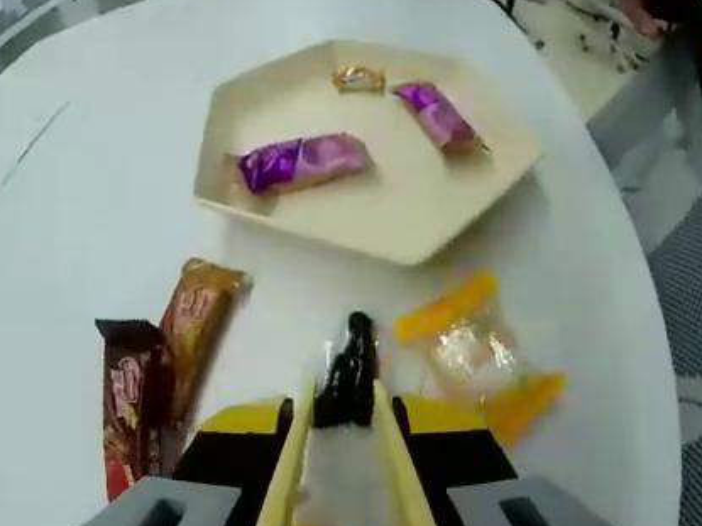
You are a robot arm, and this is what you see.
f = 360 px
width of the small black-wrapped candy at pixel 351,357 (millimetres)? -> approximately 22 mm
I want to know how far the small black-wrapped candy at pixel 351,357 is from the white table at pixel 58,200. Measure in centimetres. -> approximately 26.3 cm
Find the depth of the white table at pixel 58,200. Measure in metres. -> approximately 0.227 m
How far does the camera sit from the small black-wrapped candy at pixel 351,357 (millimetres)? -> approximately 148 mm
